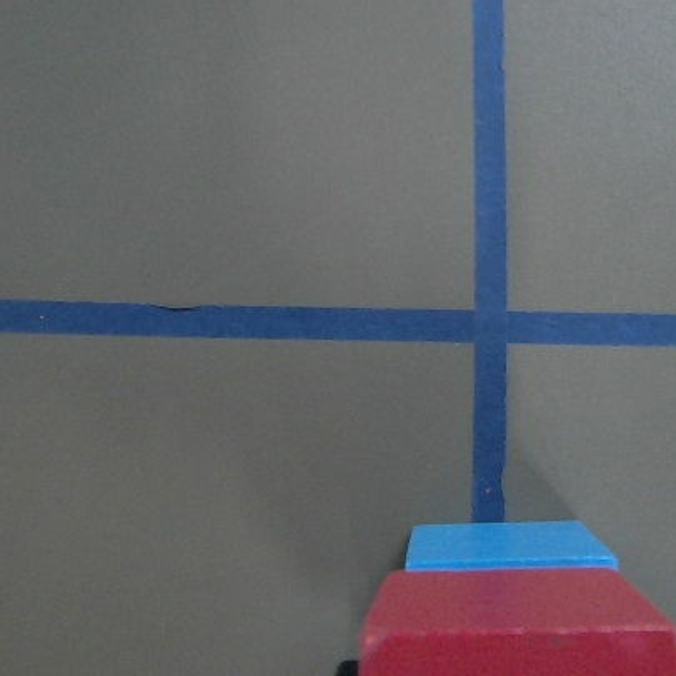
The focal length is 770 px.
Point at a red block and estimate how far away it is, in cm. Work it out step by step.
Pixel: (555, 621)
Edges: (365, 621), (670, 621)
Span in pixels = 670 - 365 = 305 px
Actual span ≈ 5.3 cm
Depth = focal length * actual span / span in pixels = 770 * 5.3 / 305 = 13.4 cm
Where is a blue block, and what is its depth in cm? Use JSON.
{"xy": [516, 550], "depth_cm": 19.7}
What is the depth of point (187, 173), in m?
0.242
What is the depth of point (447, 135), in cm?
24.3
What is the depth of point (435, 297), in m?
0.237
